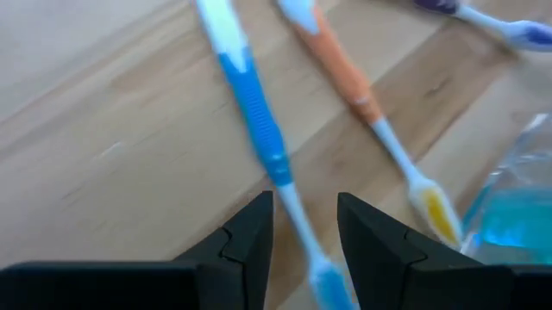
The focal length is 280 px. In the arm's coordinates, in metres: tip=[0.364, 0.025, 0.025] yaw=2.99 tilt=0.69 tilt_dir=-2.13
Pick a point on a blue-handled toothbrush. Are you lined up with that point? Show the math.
Blue-handled toothbrush: pixel (255, 120)
Spot straight below the gripper: (295, 207)
Error right in the picture ≈ -0.019 m
Error up in the picture ≈ 0.036 m
Picture right, in the arm's axes = (cos(yaw), sin(yaw)) = (cos(2.99), sin(2.99)) = (-0.989, 0.151)
Picture up, in the arm's axes = (-sin(yaw), cos(yaw)) = (-0.151, -0.989)
Move = error right · picture right + error up · picture up = -0.019 · (-0.989, 0.151) + 0.036 · (-0.151, -0.989) = (0.013, -0.038) m
Goal = tip + move = (0.364, 0.025) + (0.013, -0.038) = (0.377, -0.013) m
Length of the move = √(0.013² + (-0.038)²) = 0.040 m
Lined up (within 0.02 m)? 0.040 ≥ 0.02, so no
